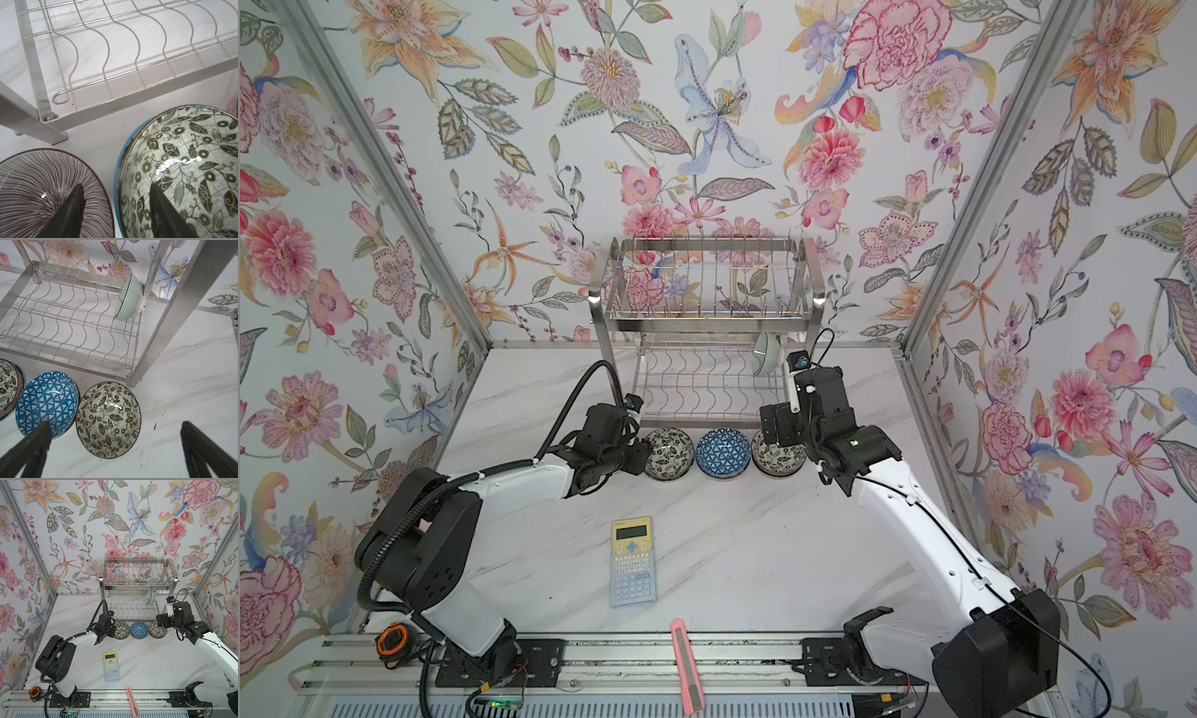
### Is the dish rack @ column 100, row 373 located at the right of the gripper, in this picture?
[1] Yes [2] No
[2]

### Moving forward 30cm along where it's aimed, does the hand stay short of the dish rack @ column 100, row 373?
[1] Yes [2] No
[2]

